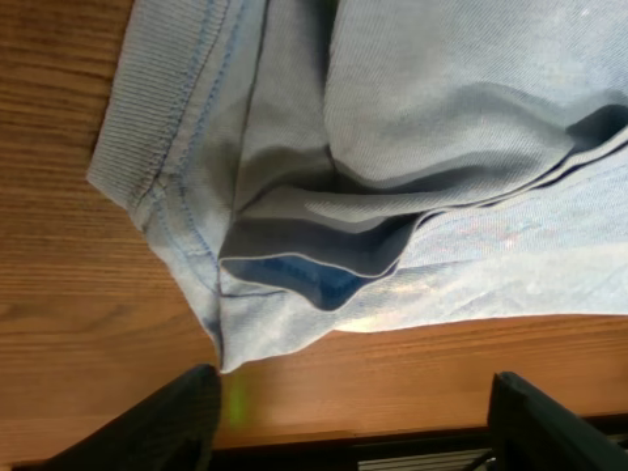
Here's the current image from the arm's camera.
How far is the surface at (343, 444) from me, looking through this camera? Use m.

0.372 metres

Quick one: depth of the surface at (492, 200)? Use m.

0.124 metres

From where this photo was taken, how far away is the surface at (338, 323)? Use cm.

18.2 centimetres

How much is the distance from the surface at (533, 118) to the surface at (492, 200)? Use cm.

2.6 centimetres

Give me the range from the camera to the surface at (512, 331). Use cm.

24.7 centimetres

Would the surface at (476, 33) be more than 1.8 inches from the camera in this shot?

yep

